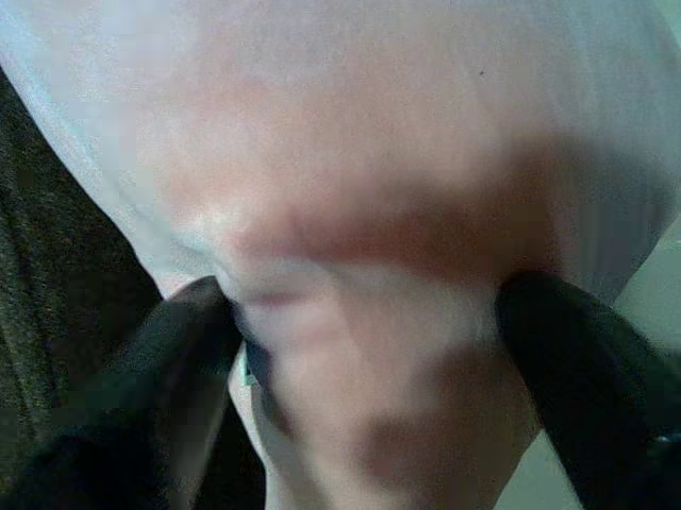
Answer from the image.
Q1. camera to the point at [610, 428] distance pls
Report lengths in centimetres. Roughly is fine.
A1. 7

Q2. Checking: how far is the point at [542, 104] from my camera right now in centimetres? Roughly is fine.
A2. 9

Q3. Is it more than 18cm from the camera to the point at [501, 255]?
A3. No.

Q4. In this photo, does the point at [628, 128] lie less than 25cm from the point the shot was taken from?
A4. Yes.

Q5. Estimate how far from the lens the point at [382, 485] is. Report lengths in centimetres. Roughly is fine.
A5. 9

